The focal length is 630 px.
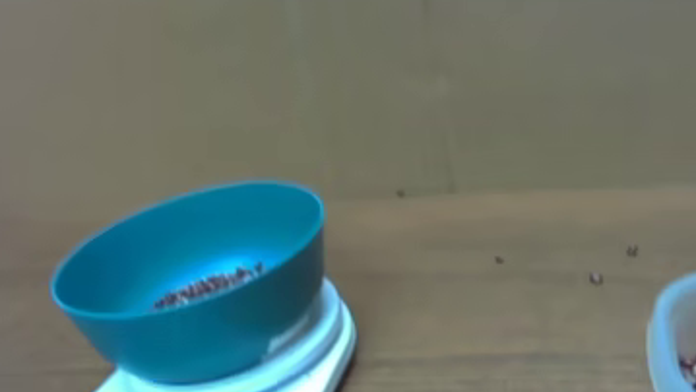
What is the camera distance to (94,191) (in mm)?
831

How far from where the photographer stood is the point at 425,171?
0.647 m

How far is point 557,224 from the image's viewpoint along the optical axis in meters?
0.538

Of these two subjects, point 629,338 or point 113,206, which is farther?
point 113,206

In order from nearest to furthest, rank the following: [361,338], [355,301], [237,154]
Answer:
[361,338]
[355,301]
[237,154]

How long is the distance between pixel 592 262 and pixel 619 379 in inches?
5.34

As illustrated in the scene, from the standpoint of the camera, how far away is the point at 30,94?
0.801 m

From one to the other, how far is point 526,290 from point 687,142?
0.727ft

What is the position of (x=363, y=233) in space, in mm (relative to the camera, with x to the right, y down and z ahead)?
(16, 36, 598)

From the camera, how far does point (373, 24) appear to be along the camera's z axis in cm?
60.3

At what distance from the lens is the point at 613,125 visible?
1.828 feet

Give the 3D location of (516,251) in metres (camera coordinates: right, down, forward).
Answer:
(0.139, 0.046, 0.509)

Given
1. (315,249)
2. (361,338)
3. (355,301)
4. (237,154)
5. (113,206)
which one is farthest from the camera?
(113,206)

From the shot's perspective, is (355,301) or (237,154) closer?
(355,301)

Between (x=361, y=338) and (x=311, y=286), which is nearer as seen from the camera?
(x=311, y=286)

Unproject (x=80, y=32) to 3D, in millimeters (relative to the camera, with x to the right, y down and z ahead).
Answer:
(-297, -182, 733)

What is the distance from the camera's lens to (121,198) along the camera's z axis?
32.25 inches

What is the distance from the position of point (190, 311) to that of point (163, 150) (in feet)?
1.545

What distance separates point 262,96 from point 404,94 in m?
0.157

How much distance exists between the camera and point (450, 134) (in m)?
0.619

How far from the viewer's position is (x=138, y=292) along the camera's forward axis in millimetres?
450

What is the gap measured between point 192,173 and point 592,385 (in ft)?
1.764

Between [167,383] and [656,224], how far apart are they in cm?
39.4
